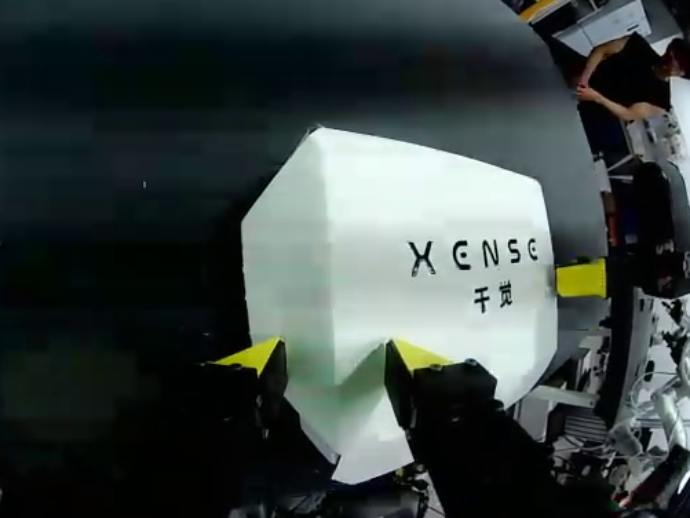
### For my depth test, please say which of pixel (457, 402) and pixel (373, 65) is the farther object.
pixel (373, 65)

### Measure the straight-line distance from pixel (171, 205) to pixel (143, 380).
9 cm

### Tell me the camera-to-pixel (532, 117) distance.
29 cm

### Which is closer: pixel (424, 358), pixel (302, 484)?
pixel (424, 358)

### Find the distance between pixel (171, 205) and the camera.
12 cm

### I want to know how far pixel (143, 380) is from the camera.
10 cm

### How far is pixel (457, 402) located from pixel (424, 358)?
2 cm

